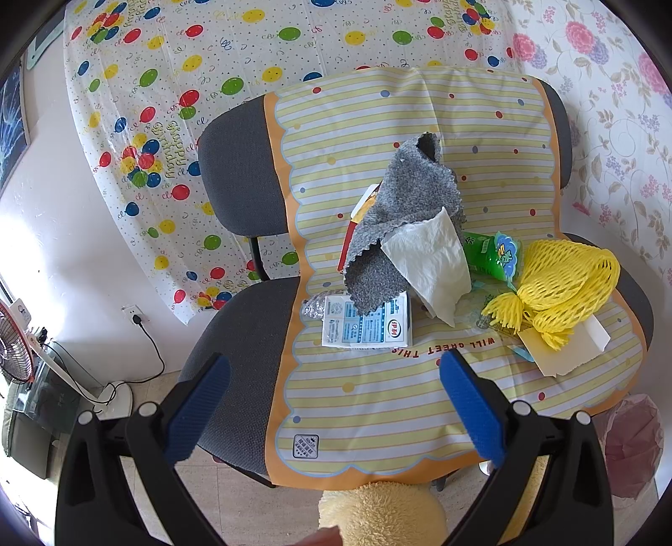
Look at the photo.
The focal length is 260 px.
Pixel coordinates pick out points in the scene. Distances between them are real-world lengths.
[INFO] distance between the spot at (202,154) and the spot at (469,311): 21 inches.
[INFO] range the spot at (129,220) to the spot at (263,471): 28 inches.
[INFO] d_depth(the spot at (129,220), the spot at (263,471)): 12 inches.
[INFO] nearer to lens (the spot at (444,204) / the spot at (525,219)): The spot at (444,204).
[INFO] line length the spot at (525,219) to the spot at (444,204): 11 inches.
